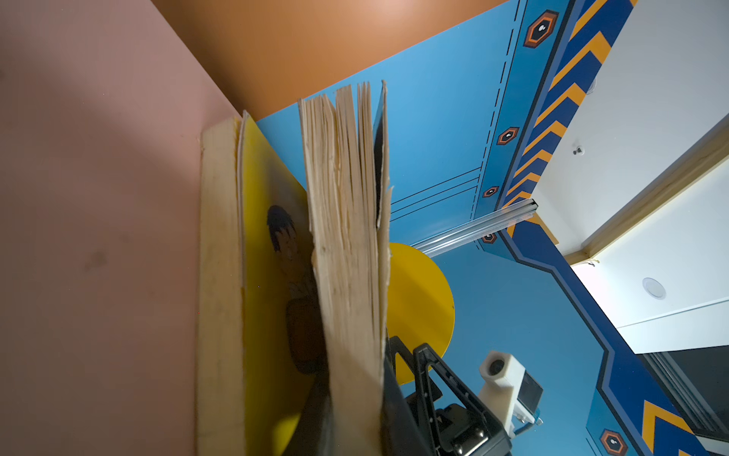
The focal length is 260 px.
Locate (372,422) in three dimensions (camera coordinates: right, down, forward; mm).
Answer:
(5, 54, 74)

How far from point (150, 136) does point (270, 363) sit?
0.293 ft

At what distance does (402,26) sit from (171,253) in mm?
350

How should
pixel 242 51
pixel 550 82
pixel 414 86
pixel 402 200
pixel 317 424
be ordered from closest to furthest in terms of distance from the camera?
pixel 317 424 → pixel 242 51 → pixel 414 86 → pixel 550 82 → pixel 402 200

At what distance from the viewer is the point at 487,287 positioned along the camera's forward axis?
0.750m

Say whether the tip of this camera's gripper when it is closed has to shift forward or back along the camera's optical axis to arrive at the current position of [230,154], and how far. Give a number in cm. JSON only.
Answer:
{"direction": "forward", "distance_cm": 2.3}

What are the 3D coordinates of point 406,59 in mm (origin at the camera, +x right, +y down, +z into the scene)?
(69, -209, 348)

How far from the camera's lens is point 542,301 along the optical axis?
0.696 meters

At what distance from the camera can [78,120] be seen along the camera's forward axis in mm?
70

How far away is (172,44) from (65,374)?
5.78 inches

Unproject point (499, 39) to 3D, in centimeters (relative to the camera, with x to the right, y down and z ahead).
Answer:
(20.4, -24.3, 36.1)

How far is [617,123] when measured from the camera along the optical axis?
154.1 centimetres

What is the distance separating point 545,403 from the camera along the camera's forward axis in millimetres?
605

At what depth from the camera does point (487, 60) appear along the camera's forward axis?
381 millimetres

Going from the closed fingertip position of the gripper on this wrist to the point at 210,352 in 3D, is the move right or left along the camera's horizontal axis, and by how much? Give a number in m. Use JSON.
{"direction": "left", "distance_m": 0.045}

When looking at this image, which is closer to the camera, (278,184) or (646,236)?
(278,184)

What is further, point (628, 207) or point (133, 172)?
point (628, 207)

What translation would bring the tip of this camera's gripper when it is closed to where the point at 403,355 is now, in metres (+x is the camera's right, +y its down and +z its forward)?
(0.052, 0.081, 0.180)

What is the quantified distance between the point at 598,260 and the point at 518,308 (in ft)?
6.564

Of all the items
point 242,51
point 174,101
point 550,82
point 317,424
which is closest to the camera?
point 317,424

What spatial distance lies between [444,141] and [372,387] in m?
0.493

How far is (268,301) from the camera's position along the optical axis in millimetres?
102

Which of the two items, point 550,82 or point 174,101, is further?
point 550,82

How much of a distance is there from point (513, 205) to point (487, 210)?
0.290 ft

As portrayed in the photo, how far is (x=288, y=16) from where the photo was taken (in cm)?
27.7

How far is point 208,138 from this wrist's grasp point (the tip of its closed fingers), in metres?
0.120

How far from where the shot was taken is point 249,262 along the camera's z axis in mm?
96
